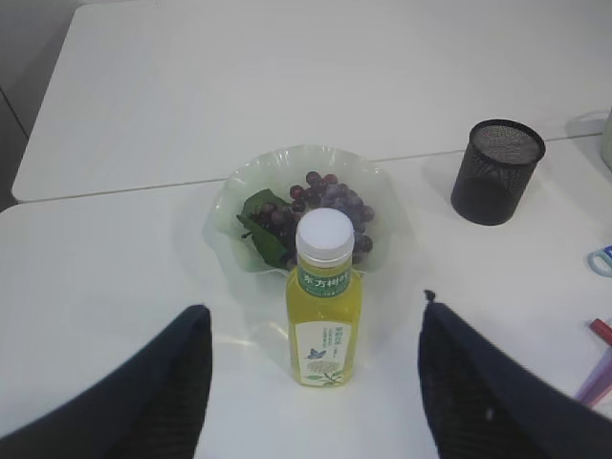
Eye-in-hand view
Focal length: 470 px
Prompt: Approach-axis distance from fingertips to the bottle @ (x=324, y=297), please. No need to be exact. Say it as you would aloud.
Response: twenty centimetres

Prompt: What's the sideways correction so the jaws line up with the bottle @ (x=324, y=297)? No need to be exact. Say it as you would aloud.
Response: one centimetre right

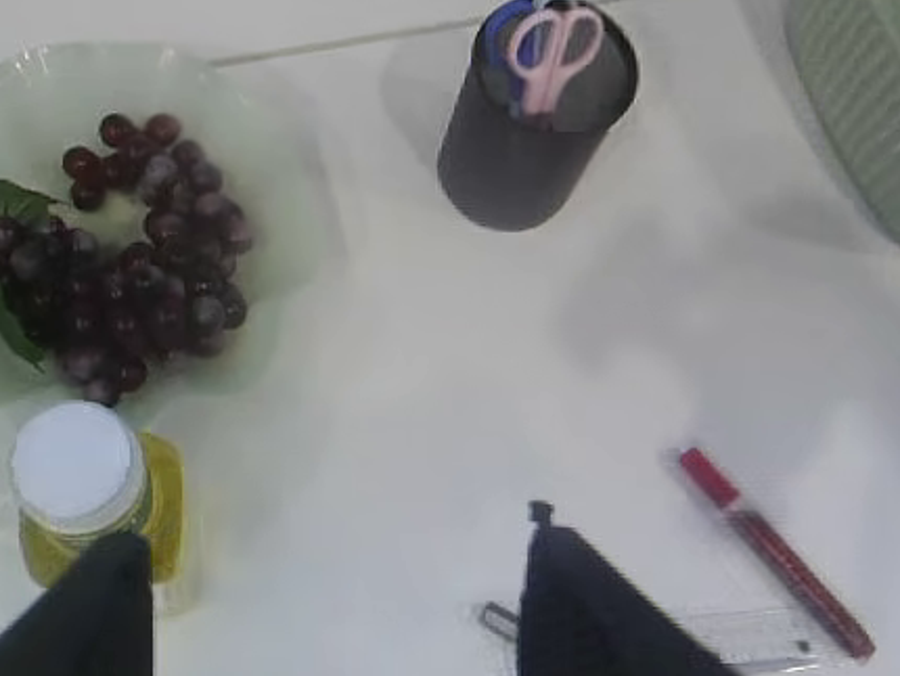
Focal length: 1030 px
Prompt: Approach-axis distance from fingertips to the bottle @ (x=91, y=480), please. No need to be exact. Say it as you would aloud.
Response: eighteen centimetres

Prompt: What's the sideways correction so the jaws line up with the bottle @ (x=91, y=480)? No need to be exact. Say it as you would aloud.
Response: seven centimetres left

